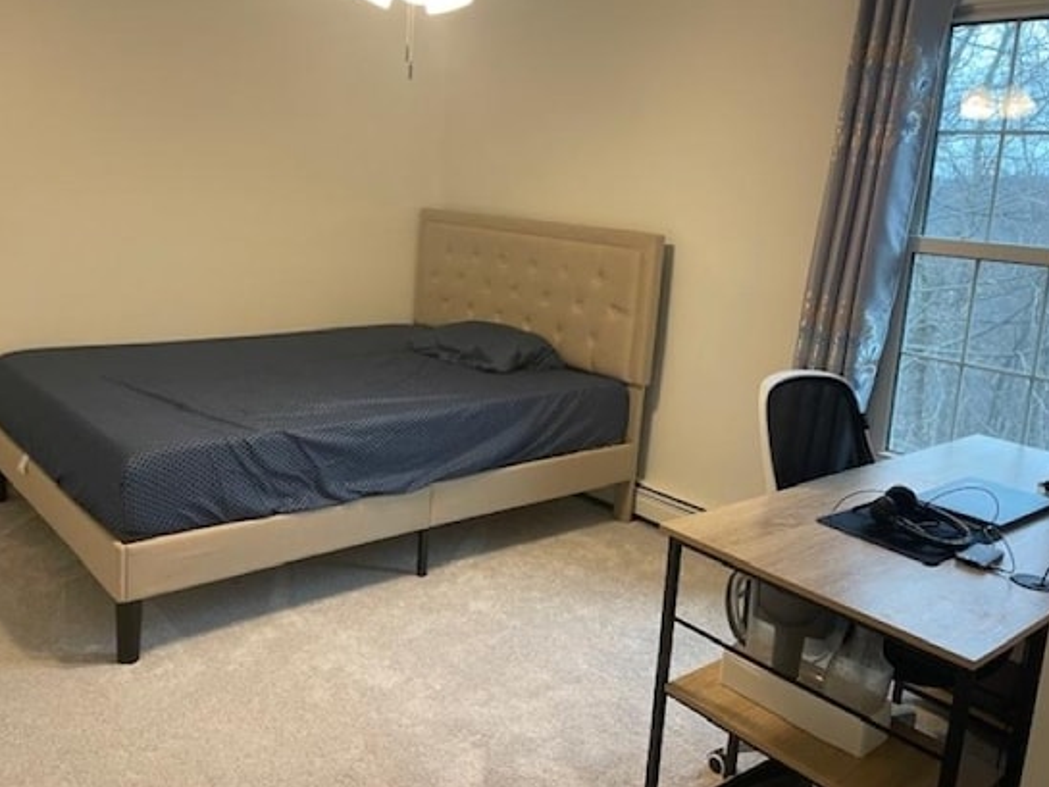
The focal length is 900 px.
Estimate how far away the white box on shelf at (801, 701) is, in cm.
185.7
